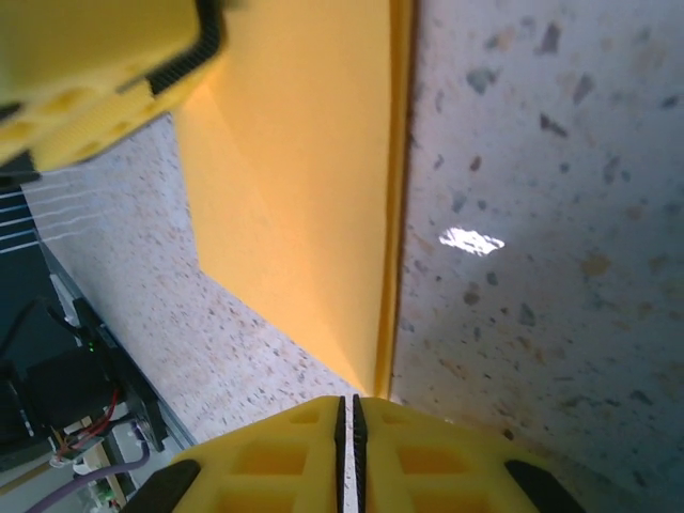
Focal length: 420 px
larger camera distance the spot at pixel (x=29, y=297) or the spot at pixel (x=213, y=208) = spot at pixel (x=29, y=297)
camera proximity the spot at pixel (x=190, y=120) vs the spot at pixel (x=543, y=338) = spot at pixel (x=543, y=338)
the spot at pixel (x=201, y=276) distance from lens (cm) = 16.4
camera-to-spot at pixel (x=149, y=374) distance (cm) = 31.9
camera depth of the spot at pixel (x=323, y=62) (cm) = 7.6
real distance the spot at pixel (x=149, y=374) to the spot at pixel (x=201, y=276) (cm) = 19.8
